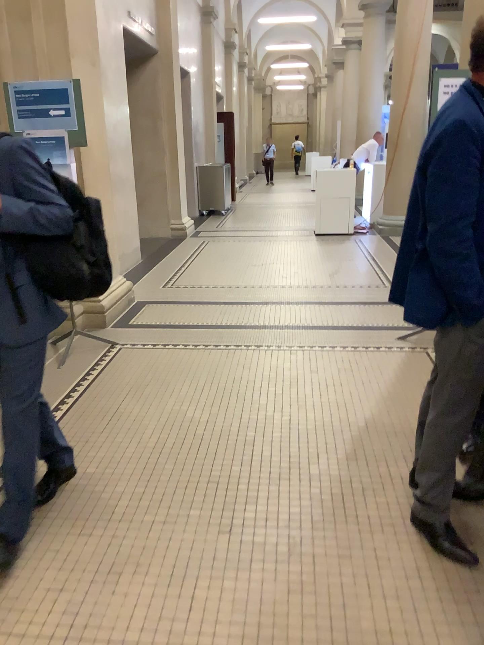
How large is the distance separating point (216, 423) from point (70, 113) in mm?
2279

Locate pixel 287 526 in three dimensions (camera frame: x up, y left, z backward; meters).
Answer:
(-0.81, -0.18, -2.06)

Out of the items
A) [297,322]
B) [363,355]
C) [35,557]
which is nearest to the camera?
[35,557]

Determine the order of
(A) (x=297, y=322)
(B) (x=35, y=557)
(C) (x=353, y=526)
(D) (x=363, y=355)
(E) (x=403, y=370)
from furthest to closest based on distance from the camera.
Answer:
1. (A) (x=297, y=322)
2. (D) (x=363, y=355)
3. (E) (x=403, y=370)
4. (C) (x=353, y=526)
5. (B) (x=35, y=557)

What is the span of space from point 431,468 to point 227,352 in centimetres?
207

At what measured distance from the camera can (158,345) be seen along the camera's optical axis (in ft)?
13.1

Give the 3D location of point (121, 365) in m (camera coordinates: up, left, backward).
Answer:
(-0.34, 0.81, -3.64)

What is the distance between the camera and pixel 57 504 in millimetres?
2219

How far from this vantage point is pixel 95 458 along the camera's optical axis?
2543 millimetres

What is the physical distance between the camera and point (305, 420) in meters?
2.85

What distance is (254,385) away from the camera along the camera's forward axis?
10.8 feet

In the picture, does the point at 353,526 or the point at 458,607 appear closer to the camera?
the point at 458,607

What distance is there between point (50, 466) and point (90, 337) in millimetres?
2031

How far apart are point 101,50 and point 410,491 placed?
404 cm

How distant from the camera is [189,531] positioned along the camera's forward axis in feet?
6.71

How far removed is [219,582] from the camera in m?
1.80

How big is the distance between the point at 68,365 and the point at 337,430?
1.90 meters

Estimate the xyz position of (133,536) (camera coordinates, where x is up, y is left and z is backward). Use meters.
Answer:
(-0.84, 0.41, -2.03)

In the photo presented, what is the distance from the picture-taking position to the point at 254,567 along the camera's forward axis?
1.86 meters

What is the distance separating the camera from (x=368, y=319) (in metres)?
4.36

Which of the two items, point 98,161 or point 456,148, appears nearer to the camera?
point 456,148

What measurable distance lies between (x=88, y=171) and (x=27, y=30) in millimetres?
1044
